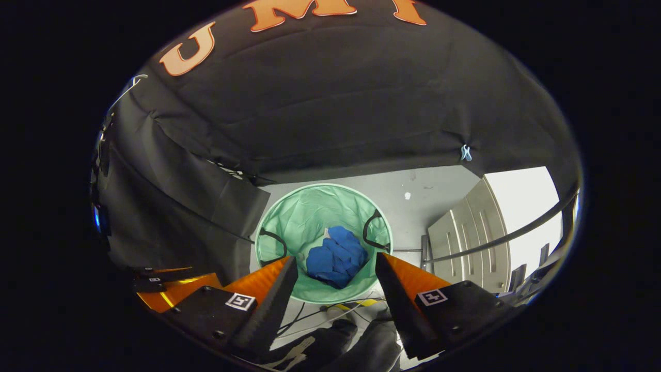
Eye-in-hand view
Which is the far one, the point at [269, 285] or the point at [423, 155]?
The point at [423, 155]
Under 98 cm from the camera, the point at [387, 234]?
Yes
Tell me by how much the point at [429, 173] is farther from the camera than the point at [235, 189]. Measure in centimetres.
19.6 cm
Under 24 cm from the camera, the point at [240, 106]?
No
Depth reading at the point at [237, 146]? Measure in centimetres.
79.5 cm
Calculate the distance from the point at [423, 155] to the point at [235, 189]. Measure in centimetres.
133.6 cm
